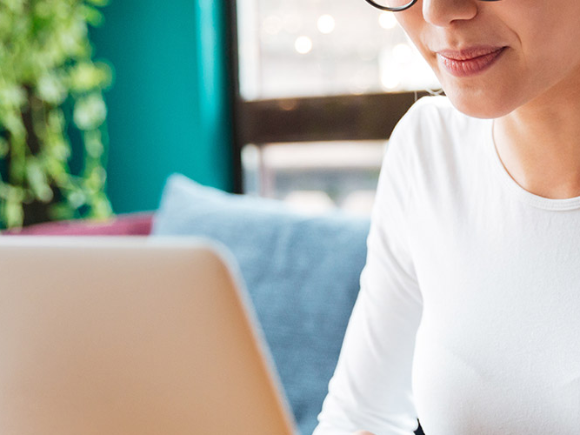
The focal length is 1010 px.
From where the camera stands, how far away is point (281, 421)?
506 mm

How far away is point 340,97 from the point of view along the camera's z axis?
253 cm

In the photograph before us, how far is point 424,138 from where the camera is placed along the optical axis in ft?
3.88

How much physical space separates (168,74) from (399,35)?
721 mm

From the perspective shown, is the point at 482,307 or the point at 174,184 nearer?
the point at 482,307

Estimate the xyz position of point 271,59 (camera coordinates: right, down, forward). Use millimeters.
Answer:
(-49, -437, 2808)

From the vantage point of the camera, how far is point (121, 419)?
0.57 metres

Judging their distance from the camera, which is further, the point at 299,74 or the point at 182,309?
the point at 299,74

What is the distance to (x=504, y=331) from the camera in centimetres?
99

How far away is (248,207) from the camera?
2090 mm

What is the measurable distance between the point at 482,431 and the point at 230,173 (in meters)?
1.92

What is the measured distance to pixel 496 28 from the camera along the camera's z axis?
92 cm

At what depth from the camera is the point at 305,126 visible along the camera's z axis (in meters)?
2.65

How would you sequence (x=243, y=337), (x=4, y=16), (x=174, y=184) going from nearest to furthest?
(x=243, y=337) → (x=174, y=184) → (x=4, y=16)

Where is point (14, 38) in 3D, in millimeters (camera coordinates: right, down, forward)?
(-714, -469, 2740)

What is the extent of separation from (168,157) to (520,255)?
199 cm

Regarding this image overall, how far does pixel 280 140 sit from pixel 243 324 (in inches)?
88.8

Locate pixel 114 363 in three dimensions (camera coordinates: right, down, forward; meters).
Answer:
(-0.09, 0.08, 0.55)

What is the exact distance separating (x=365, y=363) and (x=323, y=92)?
1509mm

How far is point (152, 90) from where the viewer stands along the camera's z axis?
292 cm

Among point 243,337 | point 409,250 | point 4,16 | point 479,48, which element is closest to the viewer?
point 243,337

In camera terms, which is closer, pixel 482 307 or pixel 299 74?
pixel 482 307

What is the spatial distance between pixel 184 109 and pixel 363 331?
1.74 meters
